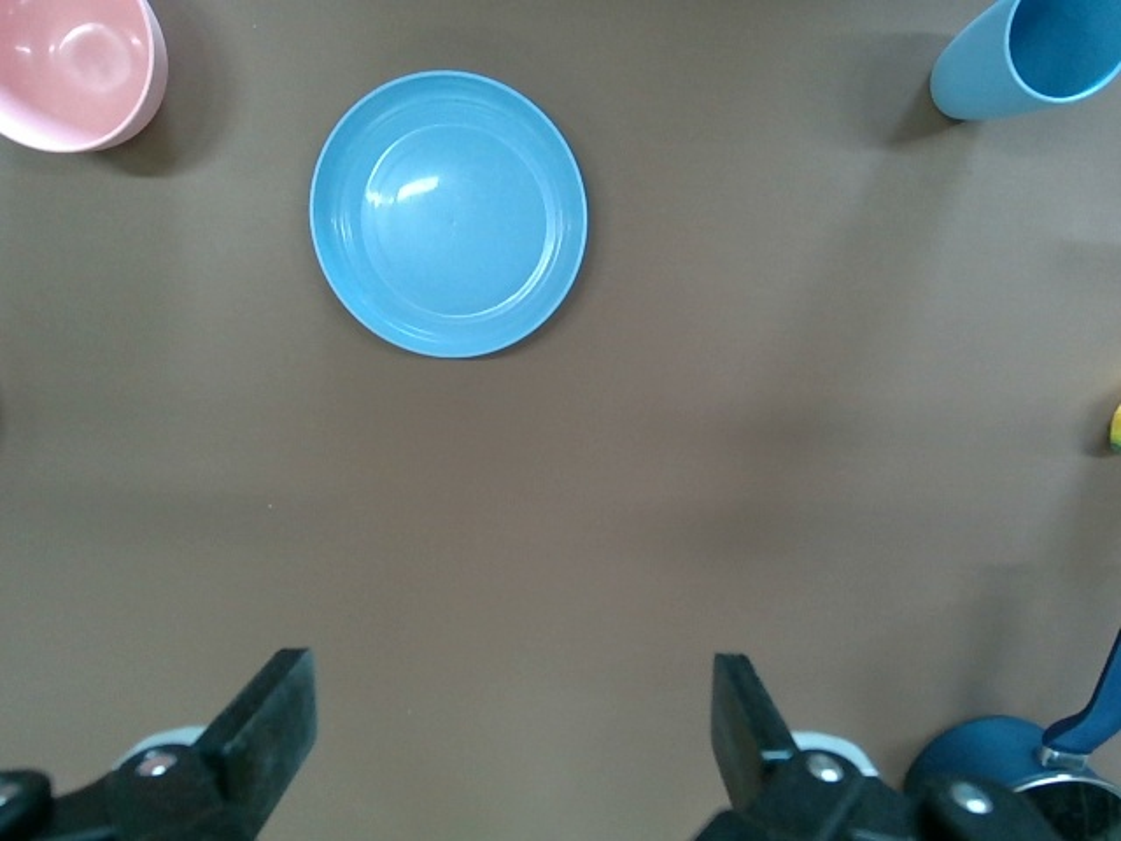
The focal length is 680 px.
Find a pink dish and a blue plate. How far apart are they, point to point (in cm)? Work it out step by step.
Pink dish: pixel (83, 62), depth ≈ 47.0 cm
Blue plate: pixel (449, 202), depth ≈ 50.2 cm
Difference in the image plane ≈ 26.6 cm
Depth difference = 50.2 − 47.0 = 3.2 cm
Distance = √(difference in the image plane² + depth difference²) = √(26.6² + 3.2²) = 26.8 cm
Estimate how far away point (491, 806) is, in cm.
62.5
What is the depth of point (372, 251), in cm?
50.6
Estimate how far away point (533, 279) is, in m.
0.511
